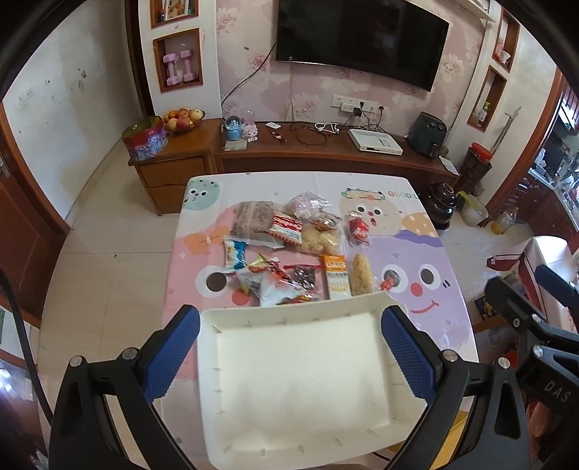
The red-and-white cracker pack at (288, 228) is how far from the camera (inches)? Approx. 17.2 in.
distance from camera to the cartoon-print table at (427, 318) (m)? Approx. 0.379 m.
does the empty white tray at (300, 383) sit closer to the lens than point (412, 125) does Yep.
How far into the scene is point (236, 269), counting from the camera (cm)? Approx. 40.7 cm.
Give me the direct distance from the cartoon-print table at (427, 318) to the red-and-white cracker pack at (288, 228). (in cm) Approx. 34.9 cm.
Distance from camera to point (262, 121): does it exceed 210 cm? Nope.
